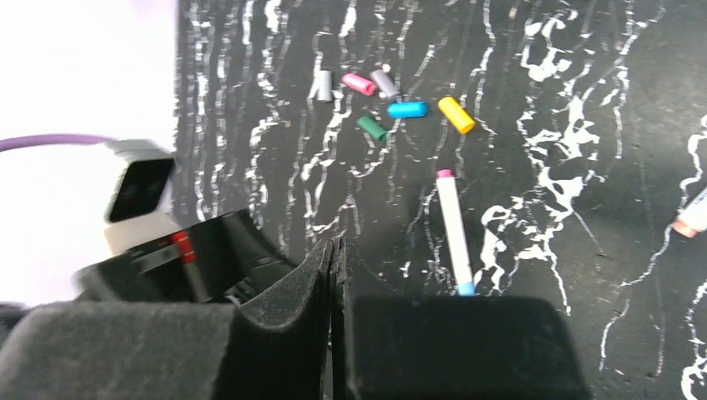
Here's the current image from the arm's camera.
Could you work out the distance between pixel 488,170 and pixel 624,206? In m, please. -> Measured point to point, pixel 488,170 and pixel 624,206 are 0.088m apart.
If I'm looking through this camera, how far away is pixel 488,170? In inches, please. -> In this image, the depth of pixel 488,170 is roughly 10.9in.
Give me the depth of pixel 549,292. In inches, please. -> The depth of pixel 549,292 is 10.1in.
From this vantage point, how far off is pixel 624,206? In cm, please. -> Measured from the camera, pixel 624,206 is 22.3cm away.
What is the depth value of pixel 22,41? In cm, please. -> The camera sees pixel 22,41 at a depth of 47.8cm.
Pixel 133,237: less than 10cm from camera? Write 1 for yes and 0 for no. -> 0
